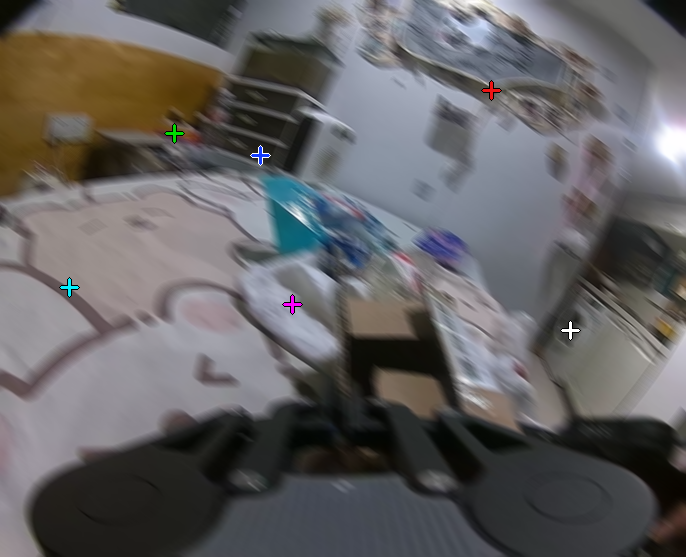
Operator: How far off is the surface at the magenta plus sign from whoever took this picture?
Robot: 270 millimetres.
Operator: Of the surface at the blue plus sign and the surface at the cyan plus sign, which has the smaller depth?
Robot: The surface at the cyan plus sign.
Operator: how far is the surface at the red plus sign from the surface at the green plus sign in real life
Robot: 1174 millimetres.
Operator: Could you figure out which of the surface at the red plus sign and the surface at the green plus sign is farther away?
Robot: The surface at the green plus sign.
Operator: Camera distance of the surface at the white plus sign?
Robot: 2395 millimetres.
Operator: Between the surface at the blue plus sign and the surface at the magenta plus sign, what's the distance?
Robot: 891 millimetres.
